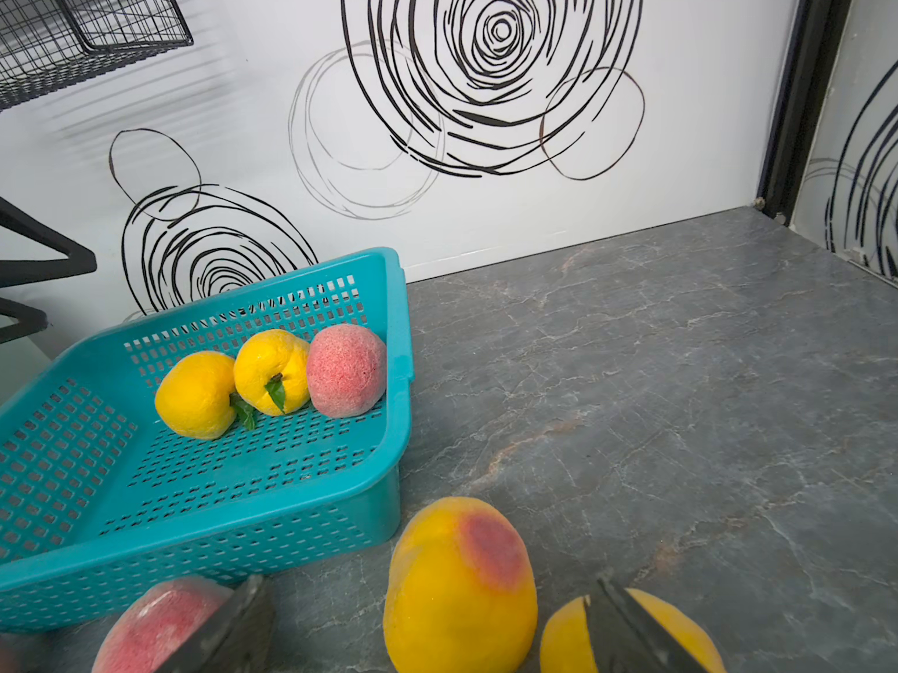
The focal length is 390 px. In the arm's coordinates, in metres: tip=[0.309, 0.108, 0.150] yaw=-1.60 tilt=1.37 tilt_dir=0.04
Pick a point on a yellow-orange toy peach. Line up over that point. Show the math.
Yellow-orange toy peach: at (457, 573)
Spot straight below the gripper: (510, 670)
Error right in the image ≈ -0.015 m
Error up in the image ≈ 0.027 m
Image right, in the arm's axes = (cos(yaw), sin(yaw)) = (cos(-1.60), sin(-1.60)) = (-0.029, -1.000)
Image up, in the arm's axes = (-sin(yaw), cos(yaw)) = (1.000, -0.029)
Move = error right · image right + error up · image up = -0.015 · (-0.029, -1.000) + 0.027 · (1.000, -0.029) = (0.027, 0.014) m
Goal = tip + move = (0.309, 0.108) + (0.027, 0.014) = (0.336, 0.122) m
Distance to move = √(0.027² + 0.014²) = 0.030 m
Lined up before the move (within 0.02 m)? 0.030 ≥ 0.02, so no
